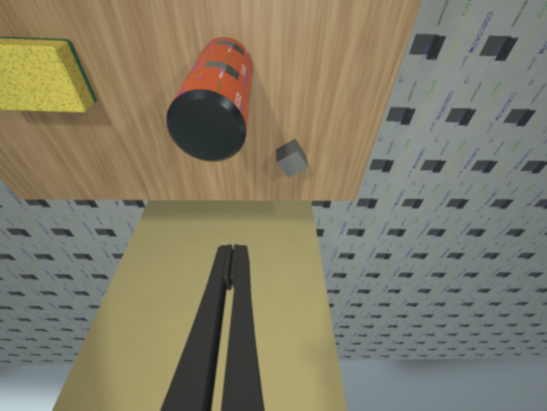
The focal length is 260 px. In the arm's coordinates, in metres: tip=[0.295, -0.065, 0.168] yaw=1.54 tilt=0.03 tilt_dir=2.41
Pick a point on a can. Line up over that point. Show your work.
Can: at (213, 103)
Going straight down, the gripper lands at: (252, 77)
Gap right in the image ~ -0.016 m
Gap up in the image ~ 0.033 m (measured parallel to the ground, though from here the point appears below the landing spot)
Image right, in the arm's axes = (cos(yaw), sin(yaw)) = (cos(1.54), sin(1.54)) = (0.031, 1.000)
Image up, in the arm's axes = (-sin(yaw), cos(yaw)) = (-1.000, 0.031)
Move = gap right * image right + gap up * image up = -0.016 * (0.031, 1.000) + 0.033 * (-1.000, 0.031) = (-0.033, -0.015) m
Goal = tip + move = (0.295, -0.065) + (-0.033, -0.015) = (0.262, -0.080) m
Length of the move = sqrt((-0.033)**2 + (-0.015)**2) = 0.036 m
Already lined up (within 0.02 m)? 0.036 >= 0.02, so no
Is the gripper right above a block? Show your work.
Block: at (292, 158)
Going straight down, the gripper lands at: (252, 77)
Gap right in the image ~ 0.043 m
Gap up in the image ~ -0.084 m
Image right, in the arm's axes = (cos(yaw), sin(yaw)) = (cos(1.54), sin(1.54)) = (0.031, 1.000)
Image up, in the arm's axes = (-sin(yaw), cos(yaw)) = (-1.000, 0.031)
Move = gap right * image right + gap up * image up = 0.043 * (0.031, 1.000) + (-0.084) * (-1.000, 0.031) = (0.085, 0.040) m
Goal = tip + move = (0.295, -0.065) + (0.085, 0.040) = (0.380, -0.025) m
Length of the move = sqrt(0.085**2 + 0.040**2) = 0.094 m
Lined up (within 0.02 m)? 0.094 >= 0.02, so no
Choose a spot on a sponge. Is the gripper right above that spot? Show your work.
Sponge: at (42, 76)
Going straight down, the gripper lands at: (252, 77)
Gap right in the image ~ -0.195 m
Gap up in the image ~ 0.017 m
Image right, in the arm's axes = (cos(yaw), sin(yaw)) = (cos(1.54), sin(1.54)) = (0.031, 1.000)
Image up, in the arm's axes = (-sin(yaw), cos(yaw)) = (-1.000, 0.031)
Move = gap right * image right + gap up * image up = -0.195 * (0.031, 1.000) + 0.017 * (-1.000, 0.031) = (-0.023, -0.194) m
Goal = tip + move = (0.295, -0.065) + (-0.023, -0.194) = (0.272, -0.259) m
Length of the move = sqrt((-0.023)**2 + (-0.194)**2) = 0.195 m
Lined up (within 0.02 m)? 0.195 >= 0.02, so no
